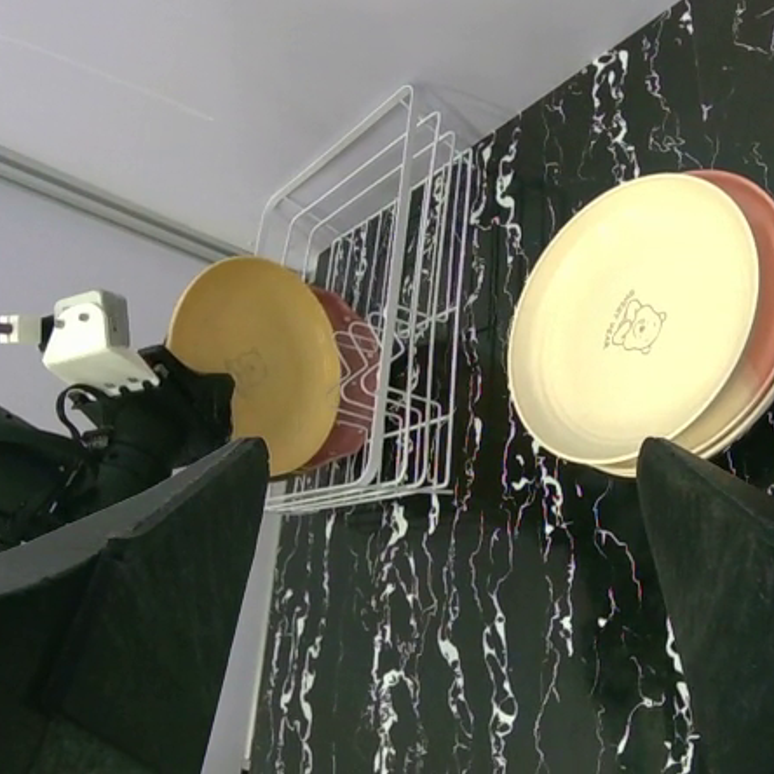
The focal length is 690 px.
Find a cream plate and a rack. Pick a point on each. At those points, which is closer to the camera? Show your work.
Cream plate: at (638, 298), depth ≈ 46.1 cm
Rack: at (372, 218), depth ≈ 88.8 cm
Depths: 46.1 < 88.8
Closer: cream plate
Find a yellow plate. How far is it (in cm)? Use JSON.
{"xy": [248, 323], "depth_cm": 65.4}
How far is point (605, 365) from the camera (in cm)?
46.8
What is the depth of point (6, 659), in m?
0.064
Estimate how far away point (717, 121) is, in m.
0.519
